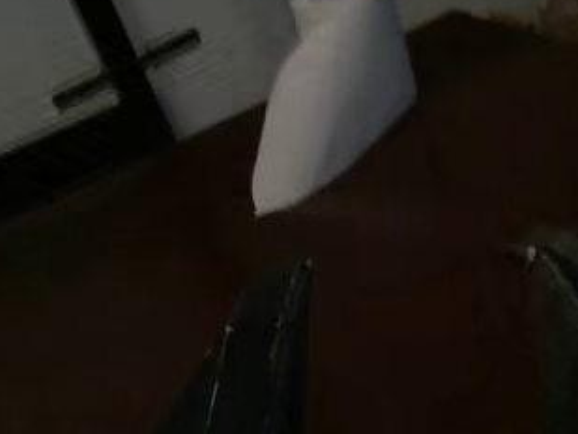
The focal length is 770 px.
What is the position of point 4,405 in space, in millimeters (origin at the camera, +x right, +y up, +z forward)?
(-138, -91, 394)

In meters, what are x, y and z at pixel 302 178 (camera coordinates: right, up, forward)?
(0.008, 0.023, 0.474)

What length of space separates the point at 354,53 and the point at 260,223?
0.124m

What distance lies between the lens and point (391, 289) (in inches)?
14.44

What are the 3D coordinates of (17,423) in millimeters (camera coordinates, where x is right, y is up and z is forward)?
(-126, -96, 378)

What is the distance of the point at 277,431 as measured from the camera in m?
0.078

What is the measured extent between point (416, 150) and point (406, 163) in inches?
0.60

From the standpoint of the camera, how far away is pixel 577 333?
0.088 metres

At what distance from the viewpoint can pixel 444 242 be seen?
0.386 m

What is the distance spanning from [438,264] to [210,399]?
0.302m

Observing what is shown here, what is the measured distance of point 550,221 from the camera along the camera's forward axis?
368 mm

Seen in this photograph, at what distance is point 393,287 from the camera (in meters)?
0.367

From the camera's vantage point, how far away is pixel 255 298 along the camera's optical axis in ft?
0.328

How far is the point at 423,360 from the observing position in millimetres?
316

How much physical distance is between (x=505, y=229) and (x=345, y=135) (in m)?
0.143

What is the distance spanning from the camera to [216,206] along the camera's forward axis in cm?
50.9
